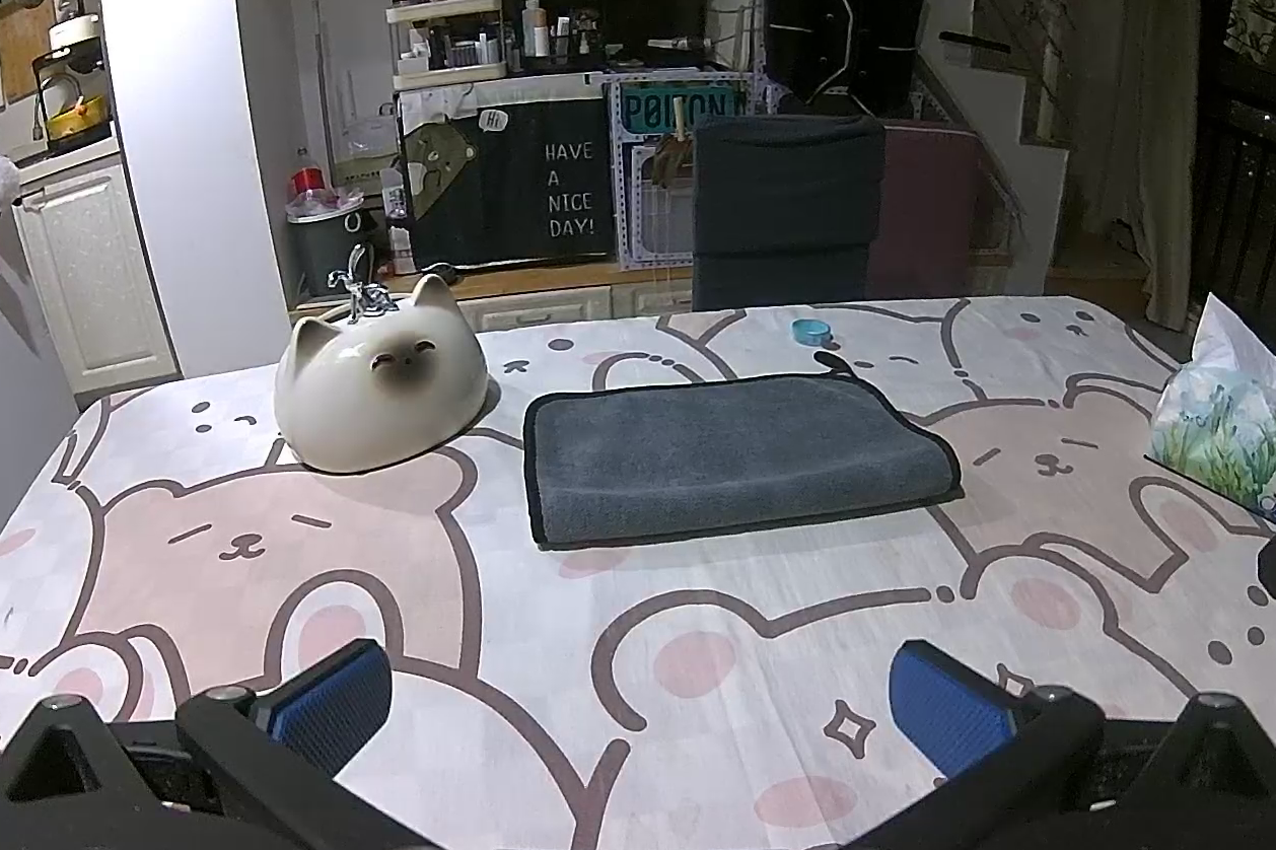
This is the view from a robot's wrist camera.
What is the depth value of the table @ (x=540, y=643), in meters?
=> About 0.420 m from the camera.
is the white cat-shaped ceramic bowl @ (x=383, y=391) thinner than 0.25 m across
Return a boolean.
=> true
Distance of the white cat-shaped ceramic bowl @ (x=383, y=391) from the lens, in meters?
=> 0.538 m or so.
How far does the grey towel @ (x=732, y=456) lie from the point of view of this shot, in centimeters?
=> It's 54.4 cm away.
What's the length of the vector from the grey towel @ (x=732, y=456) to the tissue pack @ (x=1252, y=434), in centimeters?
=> I get 43.5 cm.
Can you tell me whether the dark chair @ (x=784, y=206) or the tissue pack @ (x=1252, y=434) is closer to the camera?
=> Looks like the tissue pack.
